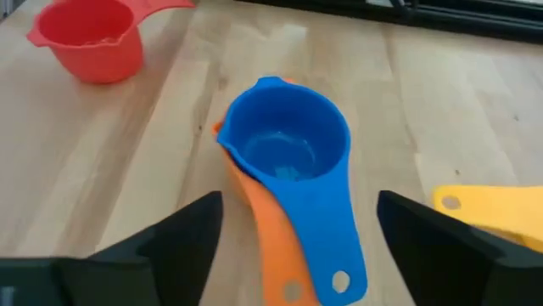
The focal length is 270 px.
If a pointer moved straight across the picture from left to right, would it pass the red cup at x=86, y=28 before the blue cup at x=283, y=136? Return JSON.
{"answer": "yes"}
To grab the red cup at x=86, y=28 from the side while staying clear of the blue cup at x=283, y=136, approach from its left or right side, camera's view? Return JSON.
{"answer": "left"}
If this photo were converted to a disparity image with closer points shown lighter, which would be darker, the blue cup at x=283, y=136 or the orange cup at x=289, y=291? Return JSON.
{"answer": "the blue cup"}
